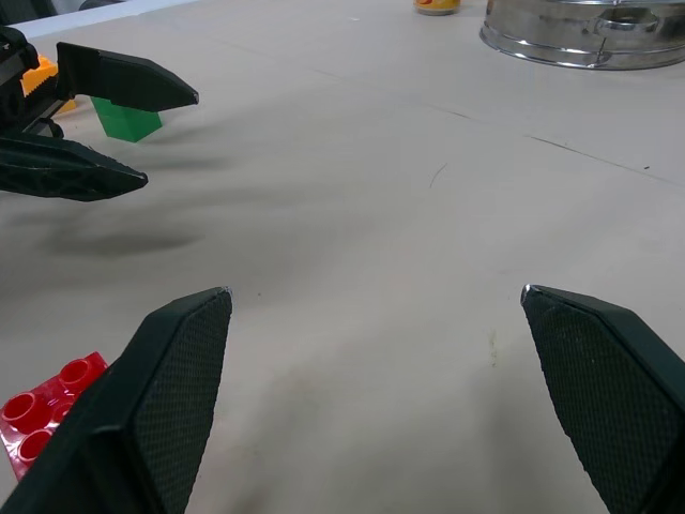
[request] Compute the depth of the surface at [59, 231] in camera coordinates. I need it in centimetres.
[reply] 22.2 centimeters
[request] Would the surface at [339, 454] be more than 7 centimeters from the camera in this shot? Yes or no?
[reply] yes
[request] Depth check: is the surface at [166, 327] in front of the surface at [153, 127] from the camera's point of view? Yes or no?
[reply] yes
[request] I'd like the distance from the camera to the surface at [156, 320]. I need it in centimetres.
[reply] 7.4 centimeters
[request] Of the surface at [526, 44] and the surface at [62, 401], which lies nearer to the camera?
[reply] the surface at [62, 401]
